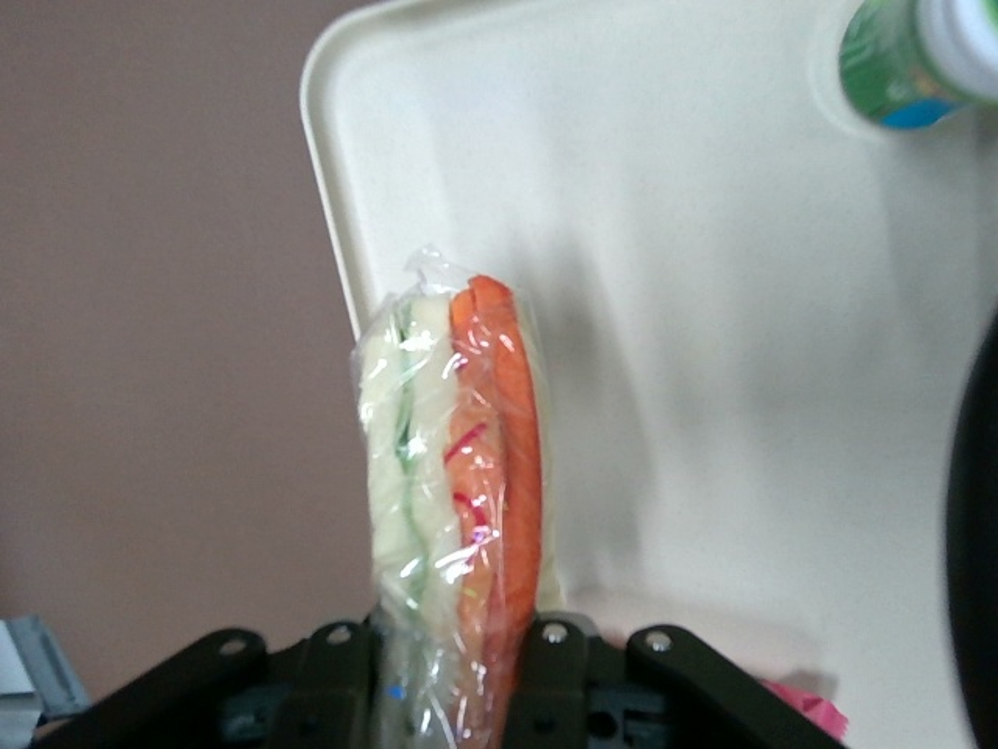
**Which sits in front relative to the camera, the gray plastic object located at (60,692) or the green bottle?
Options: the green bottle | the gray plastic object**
the green bottle

